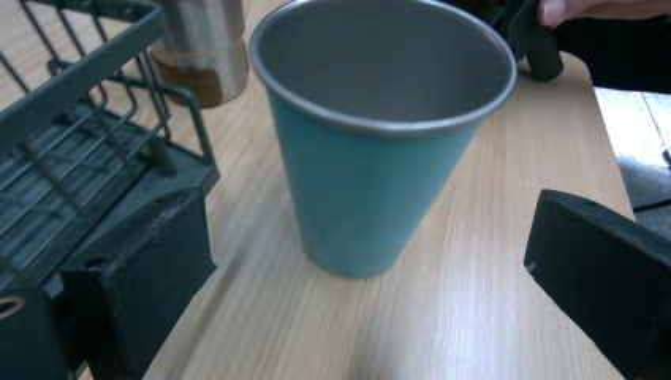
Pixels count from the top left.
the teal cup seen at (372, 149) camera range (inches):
4
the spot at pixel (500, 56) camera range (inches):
4
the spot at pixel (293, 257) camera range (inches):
7
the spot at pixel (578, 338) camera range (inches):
7
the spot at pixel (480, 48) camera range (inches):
5
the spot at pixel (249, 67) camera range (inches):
12
